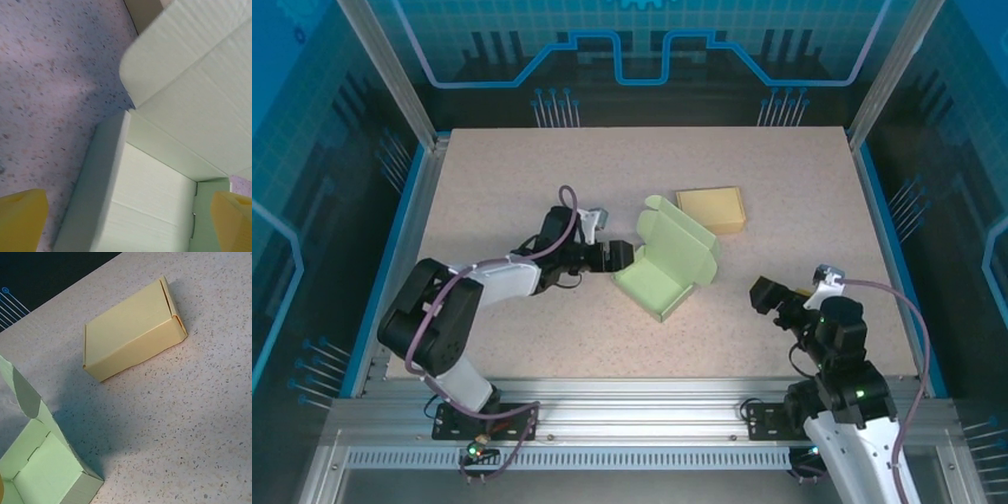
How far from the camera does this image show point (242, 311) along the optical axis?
32.4 cm

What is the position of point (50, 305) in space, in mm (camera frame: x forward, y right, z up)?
(679, -197, 188)

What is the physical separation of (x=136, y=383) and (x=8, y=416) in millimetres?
296

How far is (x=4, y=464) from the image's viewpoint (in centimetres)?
38.0

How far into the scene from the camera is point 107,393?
38.3cm

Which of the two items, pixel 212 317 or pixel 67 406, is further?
pixel 67 406

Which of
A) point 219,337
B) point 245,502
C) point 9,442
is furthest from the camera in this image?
point 9,442

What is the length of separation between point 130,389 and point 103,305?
9.39 inches

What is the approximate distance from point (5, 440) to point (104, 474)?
25.2cm

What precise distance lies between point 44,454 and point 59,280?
1.507ft

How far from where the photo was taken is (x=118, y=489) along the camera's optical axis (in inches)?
11.38

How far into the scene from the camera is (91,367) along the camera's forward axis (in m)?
0.37

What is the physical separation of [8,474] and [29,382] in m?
0.20

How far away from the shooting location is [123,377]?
38.1cm

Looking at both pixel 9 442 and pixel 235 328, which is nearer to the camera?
pixel 235 328

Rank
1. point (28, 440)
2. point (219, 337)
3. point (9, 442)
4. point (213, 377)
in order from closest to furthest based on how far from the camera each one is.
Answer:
point (213, 377) → point (219, 337) → point (28, 440) → point (9, 442)

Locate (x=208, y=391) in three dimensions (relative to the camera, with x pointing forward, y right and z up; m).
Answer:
(0.292, 0.093, -0.015)

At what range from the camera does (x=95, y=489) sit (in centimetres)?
29.7

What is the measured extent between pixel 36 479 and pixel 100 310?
13.04 inches

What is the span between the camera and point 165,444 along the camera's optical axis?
0.29 meters

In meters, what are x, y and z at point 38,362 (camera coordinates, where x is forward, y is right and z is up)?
(0.554, -0.187, 0.034)

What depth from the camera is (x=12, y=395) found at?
1.773 ft

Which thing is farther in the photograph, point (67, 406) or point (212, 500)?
point (67, 406)
